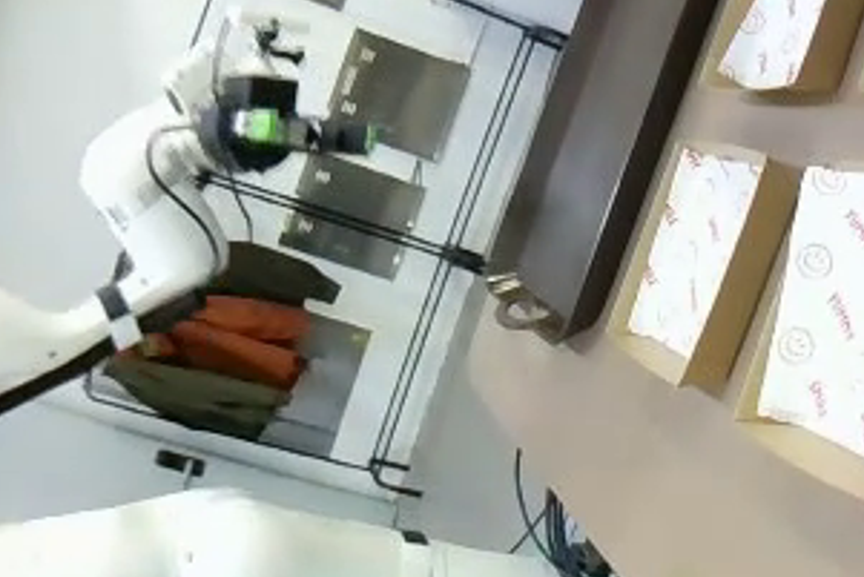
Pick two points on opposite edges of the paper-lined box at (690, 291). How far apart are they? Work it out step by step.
Actual span ≈ 14.8 cm
Opposite edges: (659, 374), (745, 149)
Apparent span = sqrt((745 - 659)^2 + (374 - 149)^2) = 241 px
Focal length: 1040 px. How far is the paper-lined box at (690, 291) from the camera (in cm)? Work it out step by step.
Depth = focal length * actual span / apparent span = 1040 * 14.8 / 241 = 63.9 cm
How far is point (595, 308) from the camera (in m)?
0.813
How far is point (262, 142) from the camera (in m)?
0.846
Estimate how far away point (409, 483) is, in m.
4.391
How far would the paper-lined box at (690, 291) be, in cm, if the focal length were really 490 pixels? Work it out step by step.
Depth = focal length * actual span / apparent span = 490 * 14.8 / 241 = 30.1 cm
